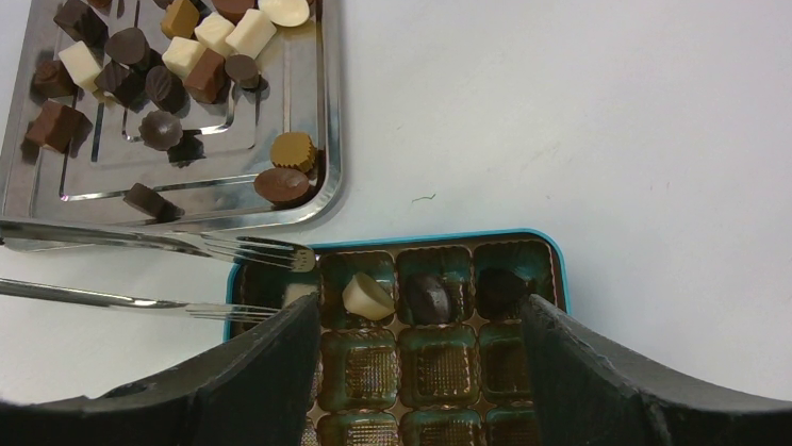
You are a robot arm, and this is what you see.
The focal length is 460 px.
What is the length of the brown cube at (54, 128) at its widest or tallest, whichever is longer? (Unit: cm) 3.5
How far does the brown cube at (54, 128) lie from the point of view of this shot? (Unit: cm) 34.1
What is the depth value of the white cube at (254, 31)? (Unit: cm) 34.9
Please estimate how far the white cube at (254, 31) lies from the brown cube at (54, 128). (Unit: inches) 6.5
